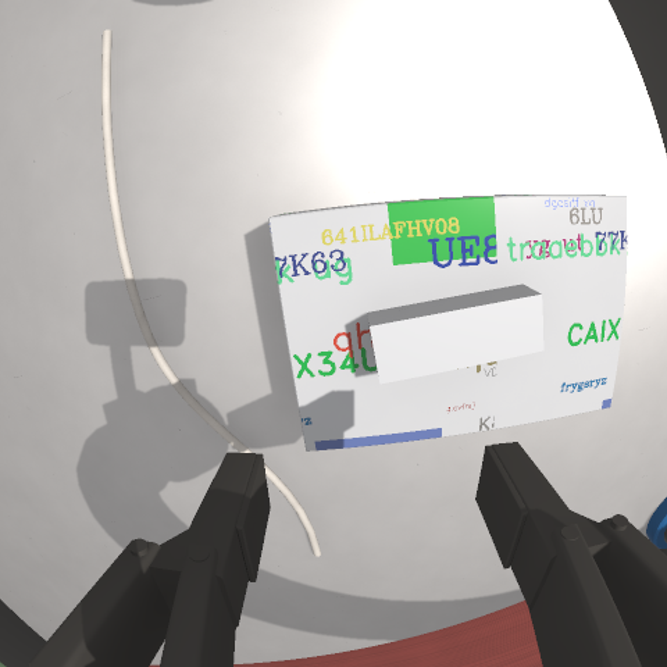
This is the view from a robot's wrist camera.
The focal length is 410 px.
The axial distance from the jaws to the box located at (437, 264) is 10.2cm.
Aligning the TCP with the box located at (437, 264) requires a shift to the right.
The approach-axis offset between the TCP and the block located at (456, 332) is 7.8cm.
